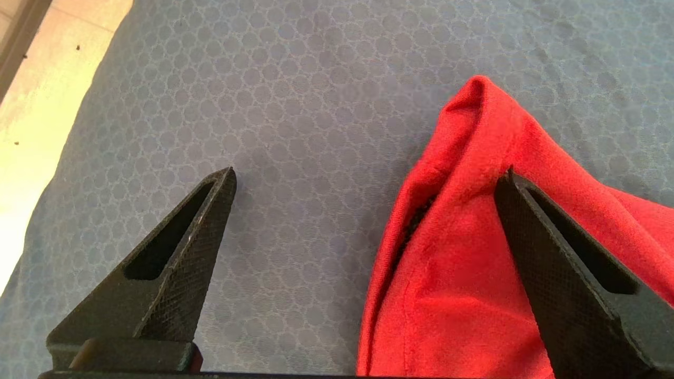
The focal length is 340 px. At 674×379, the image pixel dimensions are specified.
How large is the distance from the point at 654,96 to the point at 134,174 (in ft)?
0.645

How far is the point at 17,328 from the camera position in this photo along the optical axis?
0.130 metres

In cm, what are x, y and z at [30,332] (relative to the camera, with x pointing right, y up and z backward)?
(-11.5, -5.3, -12.8)

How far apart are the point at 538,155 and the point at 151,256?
4.67 inches

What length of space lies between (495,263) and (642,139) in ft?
0.242

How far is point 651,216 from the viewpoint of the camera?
112 mm

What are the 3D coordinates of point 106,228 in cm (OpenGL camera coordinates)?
(-8.7, -1.3, -12.9)

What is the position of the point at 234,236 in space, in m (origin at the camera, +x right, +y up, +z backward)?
(-0.037, -0.016, -0.125)

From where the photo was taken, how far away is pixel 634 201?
114 mm

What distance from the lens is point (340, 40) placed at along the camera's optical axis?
0.422 feet

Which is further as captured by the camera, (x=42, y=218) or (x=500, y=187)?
(x=42, y=218)

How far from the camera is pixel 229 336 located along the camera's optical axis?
4.78 inches

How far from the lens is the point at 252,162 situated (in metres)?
0.127

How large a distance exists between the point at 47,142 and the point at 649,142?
107.7cm

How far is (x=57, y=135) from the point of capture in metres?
0.823

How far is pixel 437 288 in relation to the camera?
0.115m

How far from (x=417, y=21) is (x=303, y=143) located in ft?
0.208

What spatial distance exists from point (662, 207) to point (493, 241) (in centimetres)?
5.8

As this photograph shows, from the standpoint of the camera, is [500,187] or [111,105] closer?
[500,187]

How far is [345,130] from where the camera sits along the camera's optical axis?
0.126 metres
